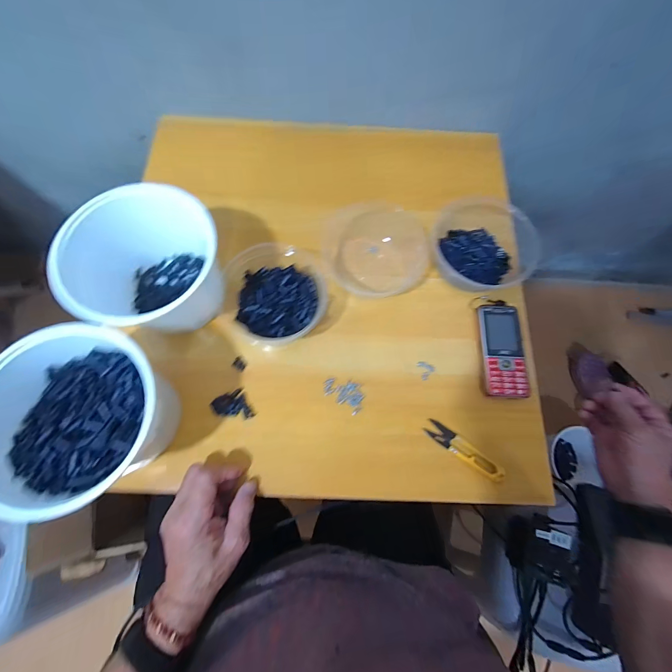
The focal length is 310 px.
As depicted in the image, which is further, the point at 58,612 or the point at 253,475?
the point at 58,612

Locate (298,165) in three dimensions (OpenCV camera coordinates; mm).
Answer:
(-54, -245, 442)

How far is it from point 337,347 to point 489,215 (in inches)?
12.72

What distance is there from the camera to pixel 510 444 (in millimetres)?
388

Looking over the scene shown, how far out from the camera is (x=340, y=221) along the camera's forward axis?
45.8 centimetres

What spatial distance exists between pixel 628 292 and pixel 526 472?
100.5 cm

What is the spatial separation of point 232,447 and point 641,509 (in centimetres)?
48.8

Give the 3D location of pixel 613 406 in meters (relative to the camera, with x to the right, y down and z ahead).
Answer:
(0.380, 0.096, 0.420)

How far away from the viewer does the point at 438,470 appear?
391mm

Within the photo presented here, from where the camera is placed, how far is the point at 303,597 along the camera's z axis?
294 millimetres

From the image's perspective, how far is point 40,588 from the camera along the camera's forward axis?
539mm

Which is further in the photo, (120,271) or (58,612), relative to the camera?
(58,612)

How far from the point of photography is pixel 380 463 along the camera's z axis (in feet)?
1.311

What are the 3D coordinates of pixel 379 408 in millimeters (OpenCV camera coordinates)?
(58, 98, 416)

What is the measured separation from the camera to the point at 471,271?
44.7cm

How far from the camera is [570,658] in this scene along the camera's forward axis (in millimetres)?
492

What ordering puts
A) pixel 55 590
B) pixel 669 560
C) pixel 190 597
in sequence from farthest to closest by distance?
pixel 55 590 → pixel 669 560 → pixel 190 597

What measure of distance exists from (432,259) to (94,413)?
456mm

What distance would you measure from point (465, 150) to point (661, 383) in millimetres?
1057

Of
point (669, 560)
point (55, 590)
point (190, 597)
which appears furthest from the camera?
point (55, 590)

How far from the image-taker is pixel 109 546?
1.992ft

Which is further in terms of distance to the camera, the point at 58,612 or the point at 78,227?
the point at 58,612

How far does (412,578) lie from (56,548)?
64.5 cm
